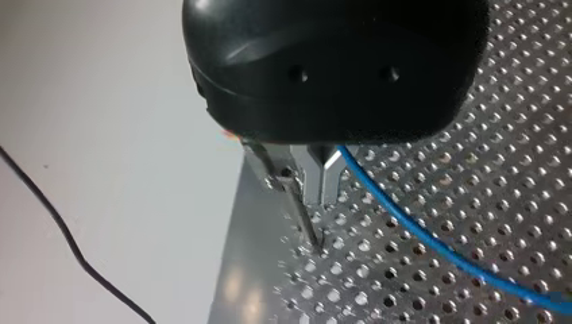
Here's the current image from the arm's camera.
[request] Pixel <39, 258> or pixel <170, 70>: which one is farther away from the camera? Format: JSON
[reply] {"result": "pixel <170, 70>"}
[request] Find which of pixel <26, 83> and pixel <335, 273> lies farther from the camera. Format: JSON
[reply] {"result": "pixel <26, 83>"}
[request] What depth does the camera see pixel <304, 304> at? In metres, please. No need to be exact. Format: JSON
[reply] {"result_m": 0.30}
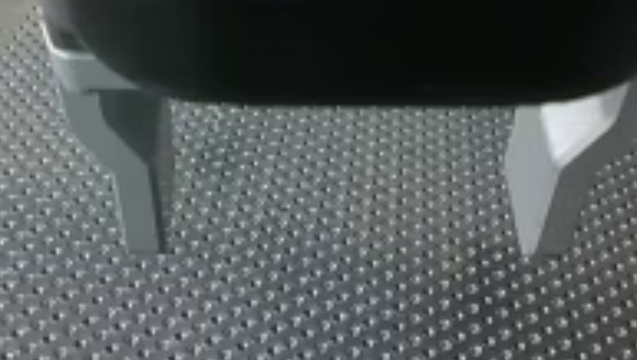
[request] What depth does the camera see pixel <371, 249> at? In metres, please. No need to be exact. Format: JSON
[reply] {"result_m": 0.73}
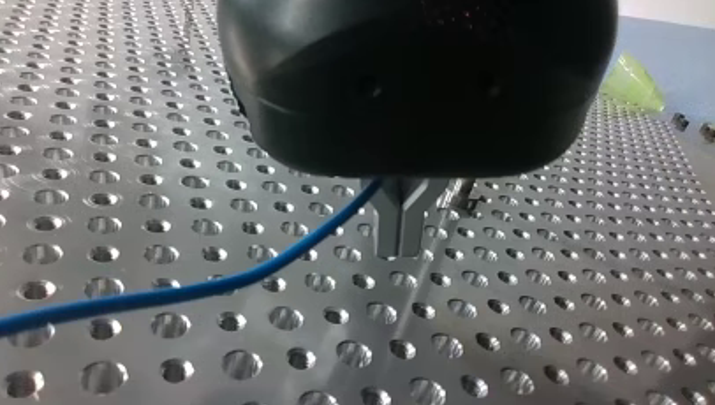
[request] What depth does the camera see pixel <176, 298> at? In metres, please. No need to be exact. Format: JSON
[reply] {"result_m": 0.13}
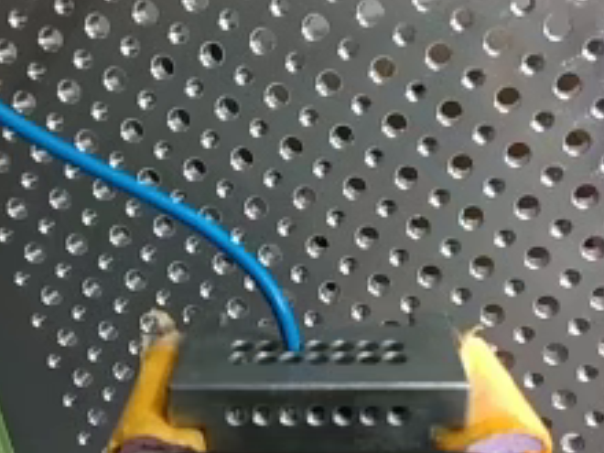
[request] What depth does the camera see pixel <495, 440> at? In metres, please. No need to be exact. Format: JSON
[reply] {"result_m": 0.11}
